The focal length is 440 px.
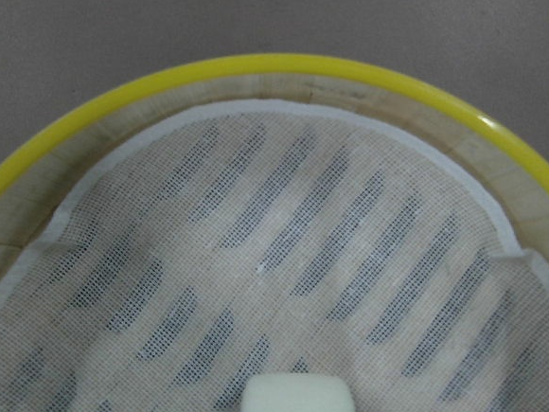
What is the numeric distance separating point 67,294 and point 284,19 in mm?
146

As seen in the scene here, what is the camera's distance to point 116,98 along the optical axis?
13.0 centimetres

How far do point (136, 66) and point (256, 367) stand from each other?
0.137 metres

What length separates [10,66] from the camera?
0.194 metres

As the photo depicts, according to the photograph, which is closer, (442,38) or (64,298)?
(64,298)

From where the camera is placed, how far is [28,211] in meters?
0.142

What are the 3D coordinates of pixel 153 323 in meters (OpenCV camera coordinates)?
(-0.043, 0.042, 0.157)

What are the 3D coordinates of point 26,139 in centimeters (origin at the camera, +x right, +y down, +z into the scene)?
(-10.7, -2.9, 18.8)

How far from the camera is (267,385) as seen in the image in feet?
0.458

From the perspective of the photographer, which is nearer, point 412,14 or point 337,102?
point 337,102

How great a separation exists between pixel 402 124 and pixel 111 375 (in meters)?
0.136

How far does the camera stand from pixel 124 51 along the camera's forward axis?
196mm

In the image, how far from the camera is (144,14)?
199 millimetres

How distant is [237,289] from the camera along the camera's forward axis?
0.522ft

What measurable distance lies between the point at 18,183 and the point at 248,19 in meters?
0.122

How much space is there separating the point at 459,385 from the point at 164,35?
7.26 inches

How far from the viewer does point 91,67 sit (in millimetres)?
194

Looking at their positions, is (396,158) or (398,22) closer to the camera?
(396,158)

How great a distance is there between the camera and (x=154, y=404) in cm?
15.2

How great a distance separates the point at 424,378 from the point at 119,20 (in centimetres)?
19.4

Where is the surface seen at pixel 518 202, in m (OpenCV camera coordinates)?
(0.080, -0.001, 0.147)
